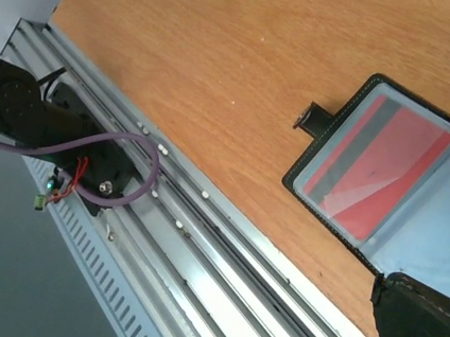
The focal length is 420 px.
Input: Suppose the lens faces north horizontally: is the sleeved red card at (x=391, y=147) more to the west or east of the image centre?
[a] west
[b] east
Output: b
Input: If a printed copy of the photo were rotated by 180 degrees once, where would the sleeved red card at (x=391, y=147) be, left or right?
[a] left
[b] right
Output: a
